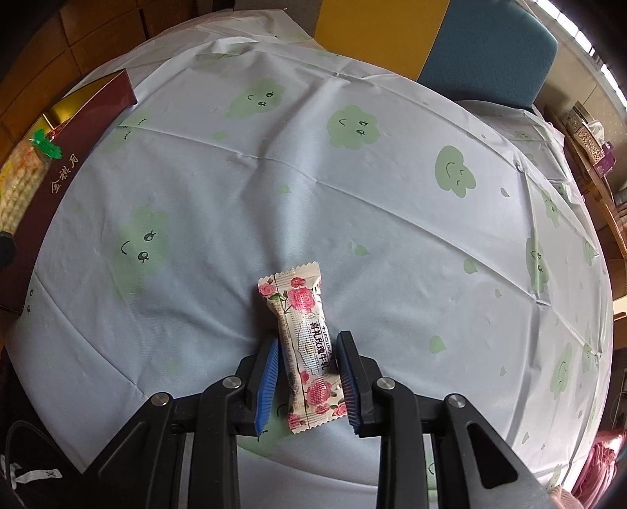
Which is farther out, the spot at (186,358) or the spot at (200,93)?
the spot at (200,93)

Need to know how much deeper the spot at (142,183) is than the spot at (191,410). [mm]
74 millimetres

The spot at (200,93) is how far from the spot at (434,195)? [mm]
242 millimetres

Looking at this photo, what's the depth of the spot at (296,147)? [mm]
160 millimetres

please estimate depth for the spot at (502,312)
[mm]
136 millimetres

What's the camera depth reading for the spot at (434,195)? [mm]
160 millimetres

